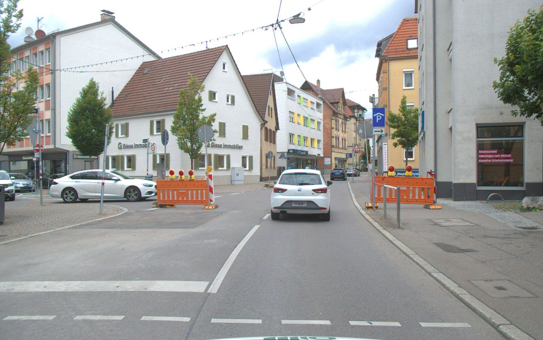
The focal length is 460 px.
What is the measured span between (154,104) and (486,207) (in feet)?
89.7

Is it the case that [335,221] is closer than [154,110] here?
Yes

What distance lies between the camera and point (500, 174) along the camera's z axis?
26.3m

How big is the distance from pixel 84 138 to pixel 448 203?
2251 cm

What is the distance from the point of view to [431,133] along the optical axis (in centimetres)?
2098

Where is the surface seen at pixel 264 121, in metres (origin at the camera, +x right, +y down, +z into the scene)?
(-1.15, -4.40, 46.30)

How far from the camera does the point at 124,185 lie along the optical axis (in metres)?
20.7

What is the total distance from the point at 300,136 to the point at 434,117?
49403mm

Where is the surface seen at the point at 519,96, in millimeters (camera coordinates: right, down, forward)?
(8302, -2295, 15579)

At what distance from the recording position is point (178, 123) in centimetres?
3100

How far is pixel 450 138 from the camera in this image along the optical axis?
2078 centimetres

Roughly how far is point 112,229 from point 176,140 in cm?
2289

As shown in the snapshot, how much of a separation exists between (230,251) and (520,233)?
651 cm

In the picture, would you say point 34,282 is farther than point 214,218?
No

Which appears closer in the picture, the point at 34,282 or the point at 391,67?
the point at 34,282

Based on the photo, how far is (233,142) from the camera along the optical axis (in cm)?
3817

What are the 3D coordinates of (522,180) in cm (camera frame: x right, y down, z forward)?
(1043, 51, 1931)

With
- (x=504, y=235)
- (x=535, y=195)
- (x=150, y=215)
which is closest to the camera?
(x=504, y=235)

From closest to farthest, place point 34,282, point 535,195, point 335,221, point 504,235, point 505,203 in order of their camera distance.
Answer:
point 34,282 → point 504,235 → point 335,221 → point 505,203 → point 535,195

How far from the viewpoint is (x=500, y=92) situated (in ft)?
52.1

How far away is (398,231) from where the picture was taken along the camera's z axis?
10670 mm

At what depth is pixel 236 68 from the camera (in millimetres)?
38297

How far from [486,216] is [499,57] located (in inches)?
334
